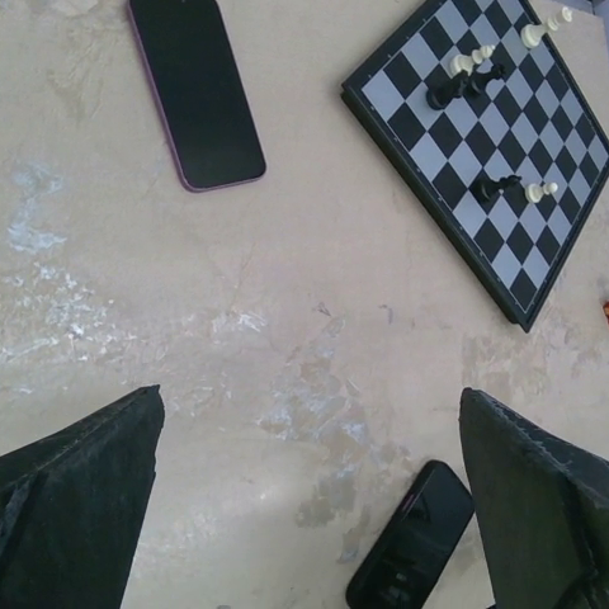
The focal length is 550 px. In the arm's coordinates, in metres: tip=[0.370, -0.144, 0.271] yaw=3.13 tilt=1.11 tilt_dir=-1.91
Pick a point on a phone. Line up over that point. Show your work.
Phone: at (194, 76)
Spot straight below the gripper: (112, 398)
Offset right in the image: about 0.037 m
Offset up in the image: about 0.236 m
Image right, in the arm's axes = (cos(yaw), sin(yaw)) = (cos(3.13), sin(3.13)) = (-1.000, 0.012)
Image up, in the arm's axes = (-sin(yaw), cos(yaw)) = (-0.012, -1.000)
Move = offset right * image right + offset up * image up = 0.037 * (-1.000, 0.012) + 0.236 * (-0.012, -1.000) = (-0.040, -0.236) m
Goal = tip + move = (0.370, -0.144) + (-0.040, -0.236) = (0.330, -0.380) m
Distance to move = sqrt((-0.040)^2 + (-0.236)^2) = 0.239 m
Already lined up (within 0.02 m)? 0.239 >= 0.02, so no
